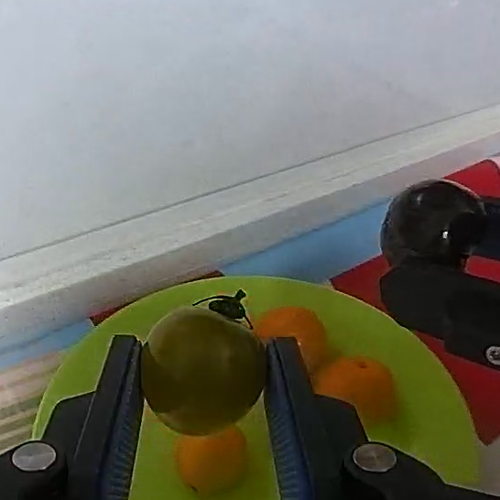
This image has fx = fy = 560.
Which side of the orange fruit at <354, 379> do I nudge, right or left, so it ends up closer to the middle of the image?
Right
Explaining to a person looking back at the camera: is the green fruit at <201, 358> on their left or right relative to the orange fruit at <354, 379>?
Right
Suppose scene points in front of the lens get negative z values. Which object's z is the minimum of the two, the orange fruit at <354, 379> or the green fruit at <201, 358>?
The orange fruit
